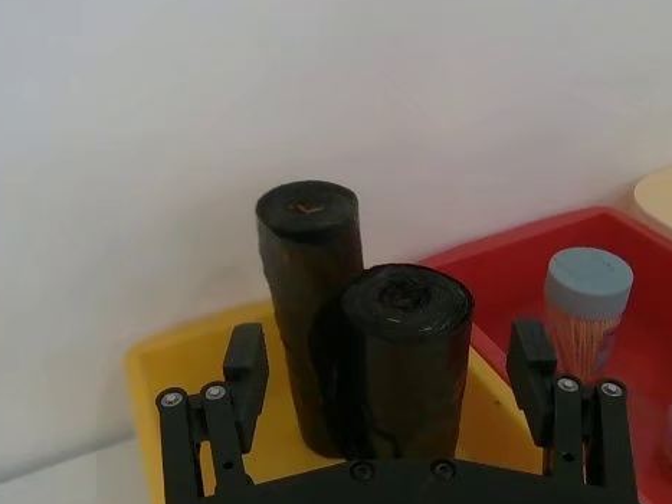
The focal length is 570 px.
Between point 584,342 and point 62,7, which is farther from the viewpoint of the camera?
point 584,342

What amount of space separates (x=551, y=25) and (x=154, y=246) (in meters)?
0.28

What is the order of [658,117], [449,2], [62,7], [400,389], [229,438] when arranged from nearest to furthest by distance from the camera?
[229,438] < [400,389] < [62,7] < [449,2] < [658,117]

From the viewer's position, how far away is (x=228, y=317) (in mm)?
354

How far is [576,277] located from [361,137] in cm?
15.7

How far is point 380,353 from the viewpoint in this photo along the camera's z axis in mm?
196

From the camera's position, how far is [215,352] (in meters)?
0.35

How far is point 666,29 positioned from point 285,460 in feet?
1.30

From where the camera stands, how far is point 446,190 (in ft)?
1.23

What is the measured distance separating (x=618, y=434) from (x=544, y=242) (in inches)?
11.97

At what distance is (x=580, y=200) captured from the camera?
0.44 meters

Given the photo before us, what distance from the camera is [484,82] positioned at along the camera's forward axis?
0.35 meters

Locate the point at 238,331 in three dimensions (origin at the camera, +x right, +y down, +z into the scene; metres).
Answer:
(-0.030, 0.025, 0.174)

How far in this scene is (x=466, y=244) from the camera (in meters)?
0.41

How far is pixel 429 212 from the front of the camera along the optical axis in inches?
14.90

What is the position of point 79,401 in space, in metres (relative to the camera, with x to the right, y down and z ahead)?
(-0.155, 0.090, 0.346)

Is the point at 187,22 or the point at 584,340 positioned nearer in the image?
the point at 187,22
